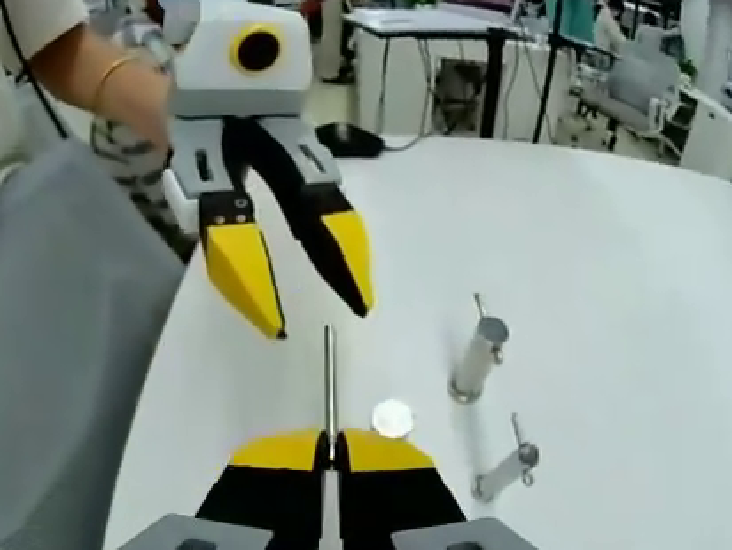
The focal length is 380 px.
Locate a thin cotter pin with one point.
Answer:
(328, 380)

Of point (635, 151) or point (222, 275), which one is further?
point (635, 151)

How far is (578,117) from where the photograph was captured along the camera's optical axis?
248.9cm

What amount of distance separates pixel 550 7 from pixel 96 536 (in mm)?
2251

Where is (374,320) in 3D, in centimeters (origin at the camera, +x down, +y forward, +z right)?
(3.4, 28.5, 0.7)

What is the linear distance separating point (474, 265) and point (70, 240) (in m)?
0.341

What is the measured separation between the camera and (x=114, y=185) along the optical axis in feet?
0.852

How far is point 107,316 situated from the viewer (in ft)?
0.782

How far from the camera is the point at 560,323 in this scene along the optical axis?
11.30 inches

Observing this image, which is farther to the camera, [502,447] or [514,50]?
[514,50]

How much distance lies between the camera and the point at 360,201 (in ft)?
1.326

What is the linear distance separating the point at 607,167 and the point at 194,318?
2.098 ft

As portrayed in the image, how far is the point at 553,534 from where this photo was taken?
0.165 metres

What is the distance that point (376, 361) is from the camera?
25.8 centimetres

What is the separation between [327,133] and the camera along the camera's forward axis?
47.7cm

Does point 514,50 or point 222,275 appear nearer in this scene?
point 222,275

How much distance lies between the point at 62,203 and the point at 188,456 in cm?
20.8

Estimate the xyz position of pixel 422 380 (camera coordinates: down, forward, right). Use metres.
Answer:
(0.072, 0.248, 0.040)
